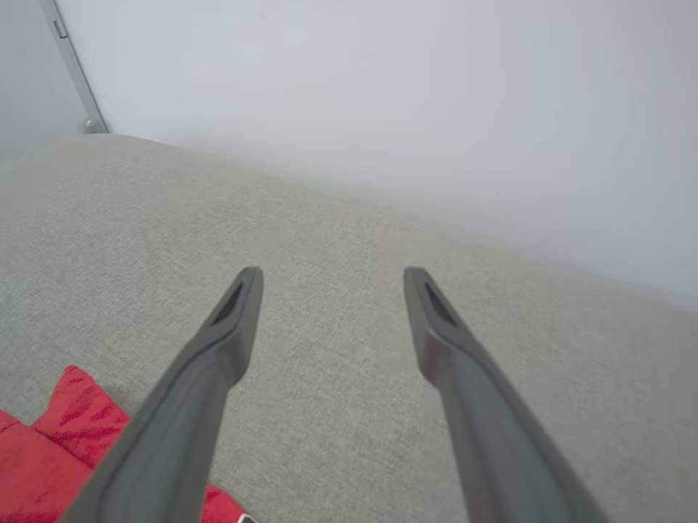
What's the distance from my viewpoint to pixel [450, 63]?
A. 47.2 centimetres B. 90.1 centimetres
A
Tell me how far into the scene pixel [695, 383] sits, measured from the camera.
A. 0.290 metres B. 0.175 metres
A
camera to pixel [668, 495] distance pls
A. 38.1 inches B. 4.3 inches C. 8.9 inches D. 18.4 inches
C
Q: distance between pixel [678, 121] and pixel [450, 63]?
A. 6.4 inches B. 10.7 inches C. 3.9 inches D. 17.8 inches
B
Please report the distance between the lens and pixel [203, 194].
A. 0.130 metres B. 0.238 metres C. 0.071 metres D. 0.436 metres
D
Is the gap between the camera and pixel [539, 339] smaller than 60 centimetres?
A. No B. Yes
B
